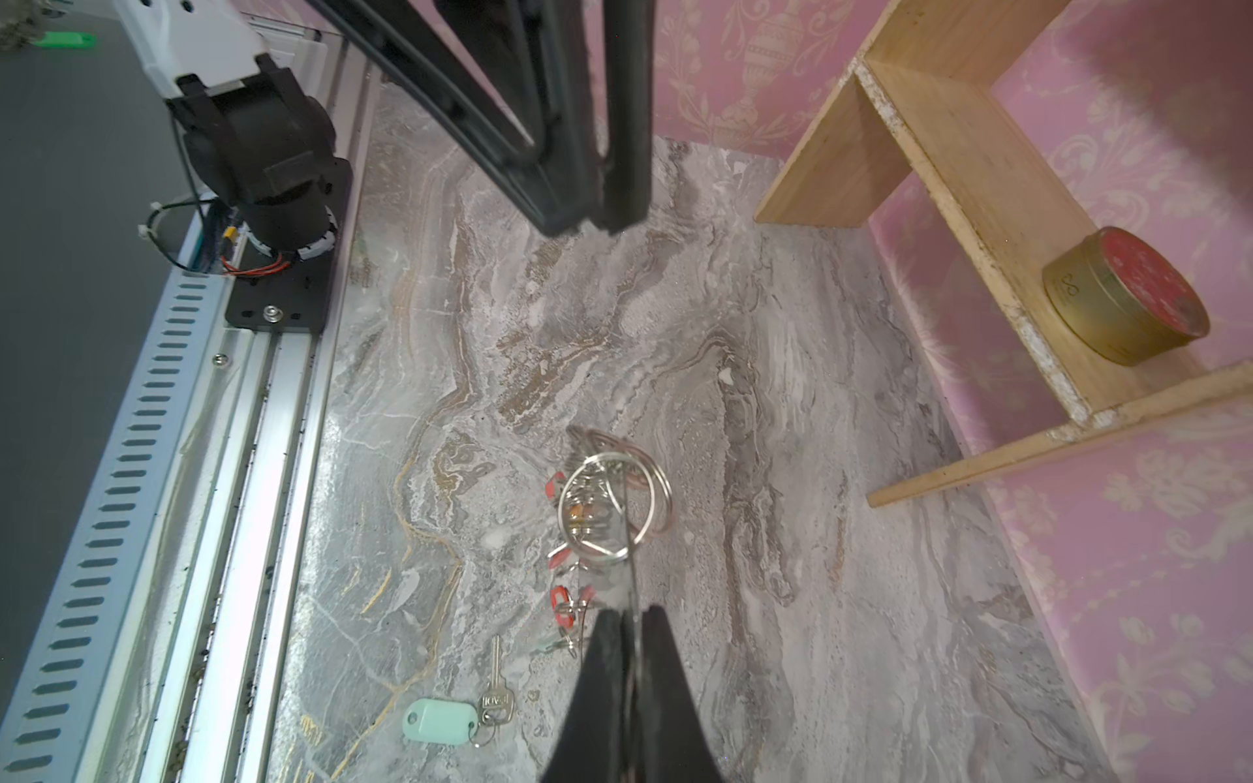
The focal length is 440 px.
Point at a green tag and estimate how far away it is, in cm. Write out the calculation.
Pixel: (441, 721)
Endpoints: (402, 717), (477, 725)
Size in the image = sqrt((477 - 402)^2 + (725 - 717)^2) = 75 px
Actual size: about 5.1 cm
Distance from the camera = focal length * actual size / size in the image = 440 * 5.1 / 75 = 29.9 cm
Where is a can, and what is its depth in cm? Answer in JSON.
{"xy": [1124, 300], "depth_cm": 31.4}
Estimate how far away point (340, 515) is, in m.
0.338
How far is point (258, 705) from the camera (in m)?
0.282
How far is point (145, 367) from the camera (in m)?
0.342
